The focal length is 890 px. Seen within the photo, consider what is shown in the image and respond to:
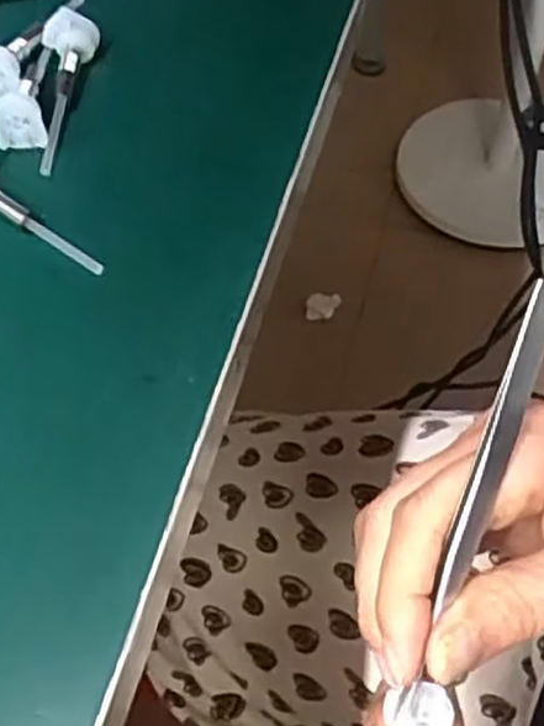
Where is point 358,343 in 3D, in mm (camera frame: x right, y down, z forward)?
(106, -23, 1082)

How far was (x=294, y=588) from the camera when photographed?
47.8cm

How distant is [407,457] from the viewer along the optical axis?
48.7 cm

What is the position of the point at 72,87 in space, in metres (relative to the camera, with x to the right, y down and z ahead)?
(-0.070, -0.097, 0.321)

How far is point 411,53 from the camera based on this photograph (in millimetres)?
1282

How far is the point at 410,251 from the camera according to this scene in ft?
3.613

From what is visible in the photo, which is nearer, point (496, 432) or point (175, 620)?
point (496, 432)

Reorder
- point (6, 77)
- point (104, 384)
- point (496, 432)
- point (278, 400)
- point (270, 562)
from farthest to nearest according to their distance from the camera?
point (278, 400), point (270, 562), point (6, 77), point (104, 384), point (496, 432)

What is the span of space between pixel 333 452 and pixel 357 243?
627 mm

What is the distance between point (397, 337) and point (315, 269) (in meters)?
0.131

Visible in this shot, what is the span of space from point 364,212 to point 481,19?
0.375 m

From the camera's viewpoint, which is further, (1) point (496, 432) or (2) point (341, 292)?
(2) point (341, 292)

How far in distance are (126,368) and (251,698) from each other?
30.4cm

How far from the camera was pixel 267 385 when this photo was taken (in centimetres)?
107.0

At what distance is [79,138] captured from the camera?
31.2 cm

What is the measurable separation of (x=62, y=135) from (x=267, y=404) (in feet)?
2.539

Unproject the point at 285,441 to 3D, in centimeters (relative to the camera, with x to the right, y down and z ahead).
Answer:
(0.8, 4.6, 51.9)

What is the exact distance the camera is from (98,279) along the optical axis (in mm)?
277

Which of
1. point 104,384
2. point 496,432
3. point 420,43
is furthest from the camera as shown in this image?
point 420,43

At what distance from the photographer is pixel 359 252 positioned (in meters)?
1.088

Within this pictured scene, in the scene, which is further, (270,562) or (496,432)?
(270,562)

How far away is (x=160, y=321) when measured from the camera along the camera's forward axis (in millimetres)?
270

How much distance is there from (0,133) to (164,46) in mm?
83
